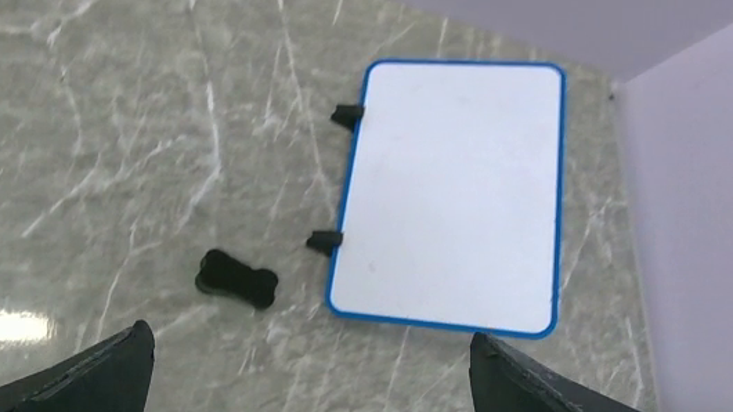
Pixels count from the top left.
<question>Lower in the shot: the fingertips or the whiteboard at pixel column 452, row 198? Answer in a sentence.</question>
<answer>The fingertips are lower in the shot.</answer>
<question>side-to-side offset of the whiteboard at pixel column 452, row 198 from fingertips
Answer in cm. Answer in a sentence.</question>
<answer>For the fingers to line up with the whiteboard at pixel column 452, row 198, the hand should shift 11.9 centimetres to the right.</answer>
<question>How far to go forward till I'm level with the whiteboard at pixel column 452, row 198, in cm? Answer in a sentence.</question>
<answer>The axial distance from the jaws to the whiteboard at pixel column 452, row 198 is 31.7 centimetres.</answer>
